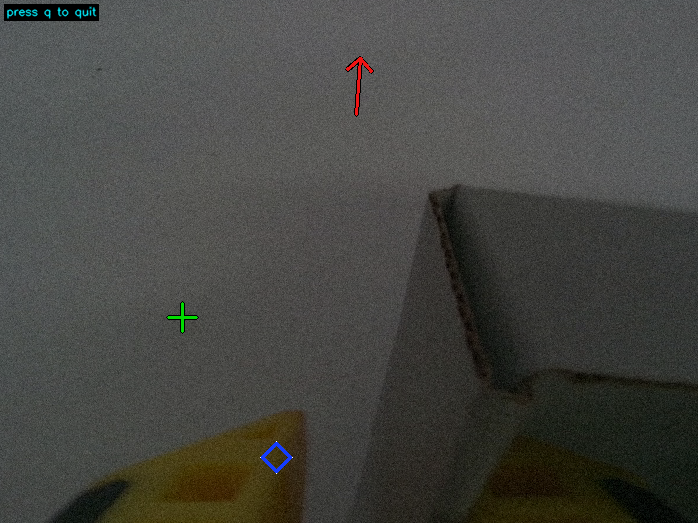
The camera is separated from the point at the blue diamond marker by 3 inches.
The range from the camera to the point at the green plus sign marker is 6 inches.
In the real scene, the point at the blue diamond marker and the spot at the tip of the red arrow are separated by 7 inches, point to point.
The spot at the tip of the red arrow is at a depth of 8 inches.
